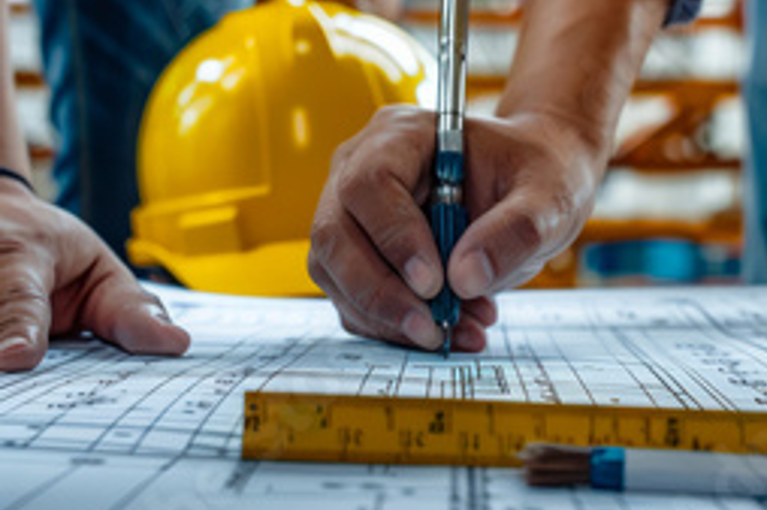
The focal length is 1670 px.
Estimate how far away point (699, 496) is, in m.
0.60
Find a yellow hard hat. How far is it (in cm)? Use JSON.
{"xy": [261, 140], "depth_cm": 101.4}
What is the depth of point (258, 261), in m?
1.03
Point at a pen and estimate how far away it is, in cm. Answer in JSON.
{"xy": [451, 149], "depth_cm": 76.2}
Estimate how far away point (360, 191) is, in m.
0.76
